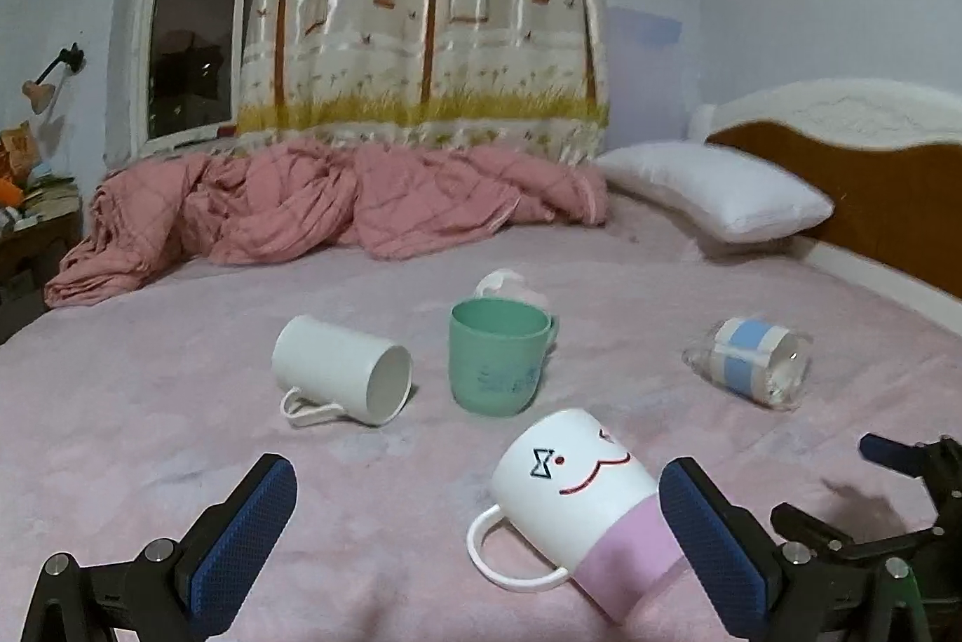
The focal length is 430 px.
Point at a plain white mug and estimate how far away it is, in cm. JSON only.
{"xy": [341, 370], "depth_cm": 34.1}
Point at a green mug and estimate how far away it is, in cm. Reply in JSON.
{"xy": [495, 363], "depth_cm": 35.6}
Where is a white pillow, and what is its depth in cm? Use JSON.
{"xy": [716, 191], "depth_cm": 79.1}
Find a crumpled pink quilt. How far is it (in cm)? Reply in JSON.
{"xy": [337, 202], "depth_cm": 96.7}
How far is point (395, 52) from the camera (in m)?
1.11
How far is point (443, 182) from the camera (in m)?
1.06
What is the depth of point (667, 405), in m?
0.37
